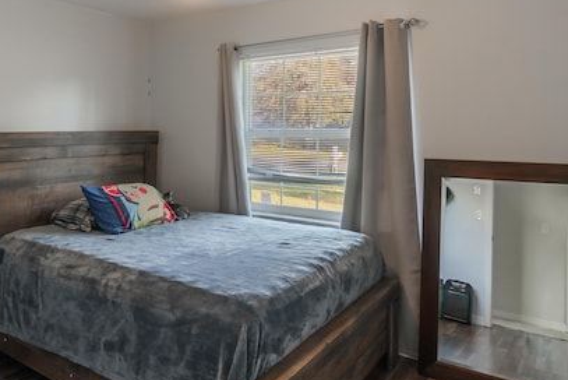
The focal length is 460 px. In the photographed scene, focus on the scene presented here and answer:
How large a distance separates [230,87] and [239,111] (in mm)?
196

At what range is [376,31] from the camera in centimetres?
290

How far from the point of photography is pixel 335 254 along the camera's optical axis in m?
2.52

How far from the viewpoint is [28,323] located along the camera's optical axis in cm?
237

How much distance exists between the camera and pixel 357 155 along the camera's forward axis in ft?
10.0

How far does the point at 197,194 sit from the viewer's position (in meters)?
3.85

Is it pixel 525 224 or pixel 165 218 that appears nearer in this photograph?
pixel 525 224

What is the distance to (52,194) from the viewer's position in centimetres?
307

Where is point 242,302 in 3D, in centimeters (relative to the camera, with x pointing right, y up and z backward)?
(-17, -43, -182)

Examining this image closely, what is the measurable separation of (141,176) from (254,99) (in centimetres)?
118

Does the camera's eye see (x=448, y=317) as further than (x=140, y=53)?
No

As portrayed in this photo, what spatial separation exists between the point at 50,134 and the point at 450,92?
263 cm

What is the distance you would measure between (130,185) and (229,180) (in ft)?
2.51

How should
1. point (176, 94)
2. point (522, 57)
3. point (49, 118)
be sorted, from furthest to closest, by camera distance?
point (176, 94) → point (49, 118) → point (522, 57)

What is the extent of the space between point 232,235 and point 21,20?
2.07 m

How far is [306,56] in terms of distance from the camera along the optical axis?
3.32 metres

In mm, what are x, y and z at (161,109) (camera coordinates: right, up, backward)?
(-1105, 720, -3944)

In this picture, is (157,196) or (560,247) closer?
(560,247)

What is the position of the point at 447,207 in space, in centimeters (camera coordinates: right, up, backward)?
(95, -9, -282)

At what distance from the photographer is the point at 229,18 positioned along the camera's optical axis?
11.5ft

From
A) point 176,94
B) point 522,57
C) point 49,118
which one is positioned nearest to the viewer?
point 522,57

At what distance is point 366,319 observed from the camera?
101 inches

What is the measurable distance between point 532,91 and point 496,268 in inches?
39.4
